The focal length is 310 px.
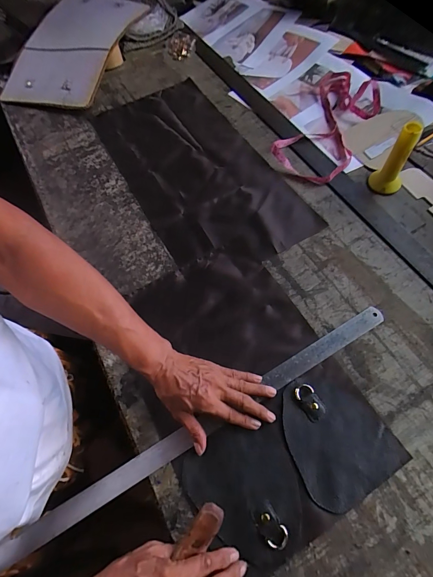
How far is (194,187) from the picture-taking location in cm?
65.9

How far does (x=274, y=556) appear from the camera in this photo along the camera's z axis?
367mm

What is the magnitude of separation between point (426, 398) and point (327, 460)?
173 millimetres

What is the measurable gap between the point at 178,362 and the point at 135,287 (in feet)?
0.604

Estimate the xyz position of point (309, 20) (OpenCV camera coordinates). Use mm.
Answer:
(284, -818, 962)

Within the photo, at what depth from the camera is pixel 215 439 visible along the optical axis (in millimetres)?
429

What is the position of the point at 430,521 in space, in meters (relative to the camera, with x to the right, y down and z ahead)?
(0.261, 0.284, 0.384)

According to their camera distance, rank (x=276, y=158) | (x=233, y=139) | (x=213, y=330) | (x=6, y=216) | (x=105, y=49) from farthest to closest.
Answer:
(x=105, y=49)
(x=233, y=139)
(x=276, y=158)
(x=213, y=330)
(x=6, y=216)

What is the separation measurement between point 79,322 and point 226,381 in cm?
20.6

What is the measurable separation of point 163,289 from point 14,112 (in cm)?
68.8

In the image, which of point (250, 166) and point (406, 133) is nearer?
point (406, 133)

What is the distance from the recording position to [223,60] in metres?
0.948

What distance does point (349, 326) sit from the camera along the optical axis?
1.644 feet

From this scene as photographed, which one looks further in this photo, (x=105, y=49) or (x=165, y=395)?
(x=105, y=49)

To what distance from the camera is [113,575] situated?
317 mm

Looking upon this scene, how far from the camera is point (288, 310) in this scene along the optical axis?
1.707 ft

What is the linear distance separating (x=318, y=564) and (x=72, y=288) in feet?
1.391

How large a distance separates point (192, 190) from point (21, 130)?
47.4 centimetres

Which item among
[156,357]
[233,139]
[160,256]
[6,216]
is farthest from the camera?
[233,139]

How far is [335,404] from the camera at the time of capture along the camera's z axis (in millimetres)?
446

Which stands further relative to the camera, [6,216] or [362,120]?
[362,120]

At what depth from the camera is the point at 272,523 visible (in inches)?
15.03

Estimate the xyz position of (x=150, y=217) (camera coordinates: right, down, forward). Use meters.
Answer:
(-0.130, -0.140, 0.619)
